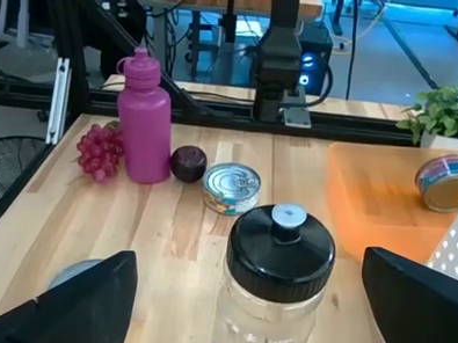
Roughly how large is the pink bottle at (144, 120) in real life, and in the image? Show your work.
Physical size ≈ 19.4 cm
Edge pixels: (144, 48), (144, 182)
Size in pixels = 182 - 48 = 134 px
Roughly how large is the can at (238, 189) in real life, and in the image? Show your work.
Physical size ≈ 7.8 cm
Edge pixels: (204, 189), (259, 189)
Size in pixels = 259 - 204 = 55 px
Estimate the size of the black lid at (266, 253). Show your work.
Physical size ≈ 6.4 cm
Edge pixels: (227, 253), (334, 253)
Size in pixels = 334 - 227 = 107 px
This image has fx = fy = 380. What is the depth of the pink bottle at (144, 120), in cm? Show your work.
Depth = focal length · physical size / size in pixels = 380 · 19.4 / 134 = 55.0 cm
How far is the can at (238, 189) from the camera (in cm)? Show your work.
Depth = focal length · physical size / size in pixels = 380 · 7.8 / 55 = 53.9 cm
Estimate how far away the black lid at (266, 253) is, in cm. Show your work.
Depth = focal length · physical size / size in pixels = 380 · 6.4 / 107 = 22.7 cm
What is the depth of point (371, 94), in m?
2.847
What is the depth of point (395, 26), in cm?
419.9
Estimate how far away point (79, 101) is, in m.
0.709
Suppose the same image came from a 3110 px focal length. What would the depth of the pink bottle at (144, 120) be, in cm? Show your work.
Depth = focal length · physical size / size in pixels = 3110 · 19.4 / 134 = 450.3 cm
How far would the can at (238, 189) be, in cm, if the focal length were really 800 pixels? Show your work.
Depth = focal length · physical size / size in pixels = 800 · 7.8 / 55 = 113.5 cm
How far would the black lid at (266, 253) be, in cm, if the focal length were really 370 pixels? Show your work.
Depth = focal length · physical size / size in pixels = 370 · 6.4 / 107 = 22.1 cm
